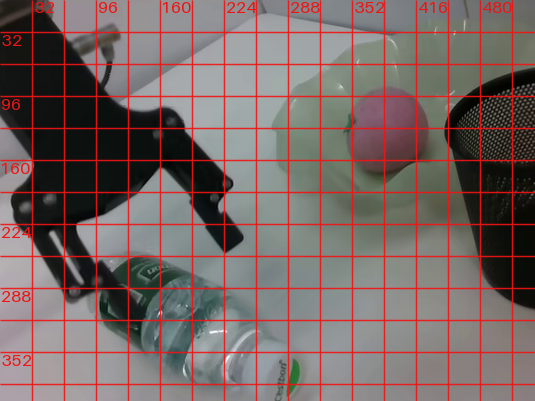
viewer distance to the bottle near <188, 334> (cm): 32.8
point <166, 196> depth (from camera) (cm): 55.5
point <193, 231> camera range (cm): 49.2
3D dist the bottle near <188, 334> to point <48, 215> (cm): 10.8
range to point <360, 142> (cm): 42.3
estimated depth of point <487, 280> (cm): 33.0
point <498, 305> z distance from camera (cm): 31.7
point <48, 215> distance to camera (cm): 27.1
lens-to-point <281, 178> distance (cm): 50.2
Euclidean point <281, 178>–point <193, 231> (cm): 9.1
